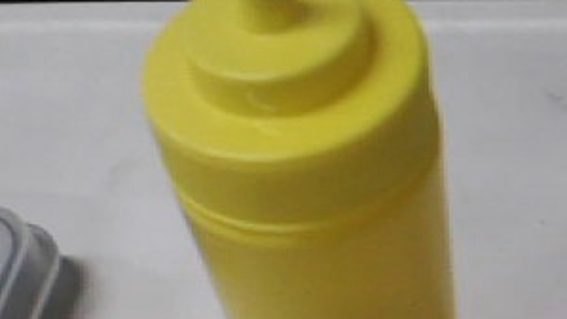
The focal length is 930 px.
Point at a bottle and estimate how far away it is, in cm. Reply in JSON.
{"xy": [289, 95], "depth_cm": 17.6}
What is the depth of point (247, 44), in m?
0.178
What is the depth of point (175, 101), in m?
0.184
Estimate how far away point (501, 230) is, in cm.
37.2
